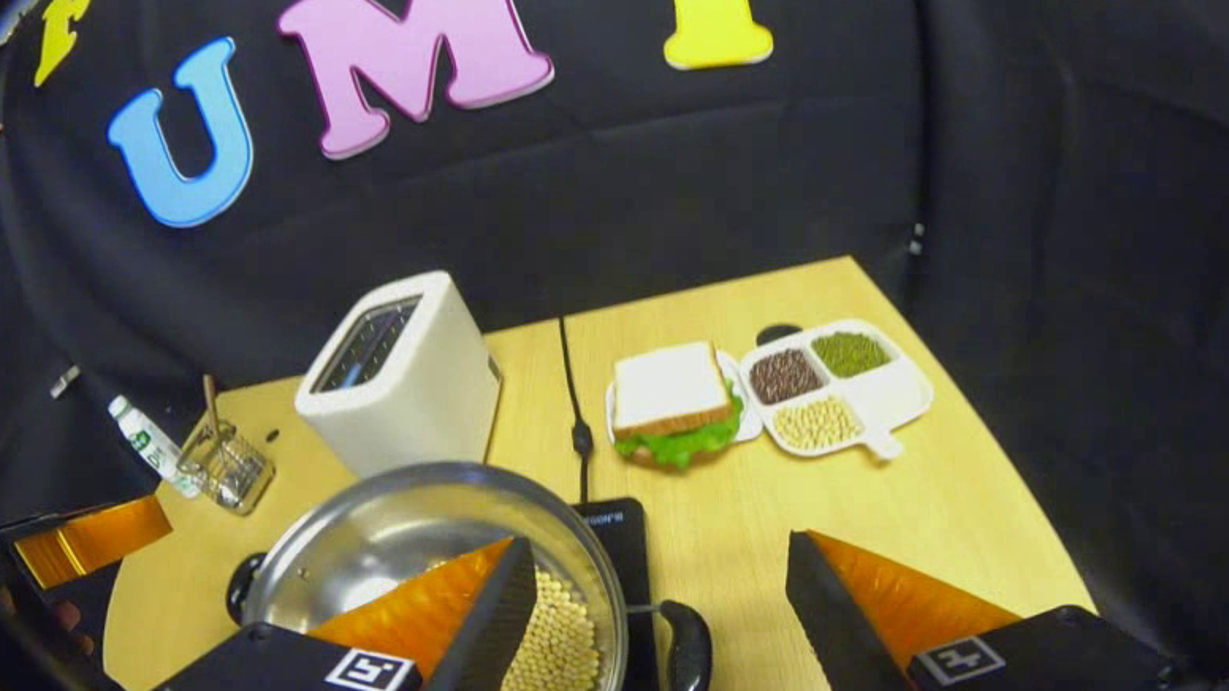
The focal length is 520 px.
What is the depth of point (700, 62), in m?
0.647
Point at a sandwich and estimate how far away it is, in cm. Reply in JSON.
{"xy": [675, 417], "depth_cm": 40.9}
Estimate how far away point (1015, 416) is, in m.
0.779
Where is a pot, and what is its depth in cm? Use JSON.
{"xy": [429, 512], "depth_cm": 30.7}
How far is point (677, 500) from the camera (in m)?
0.391
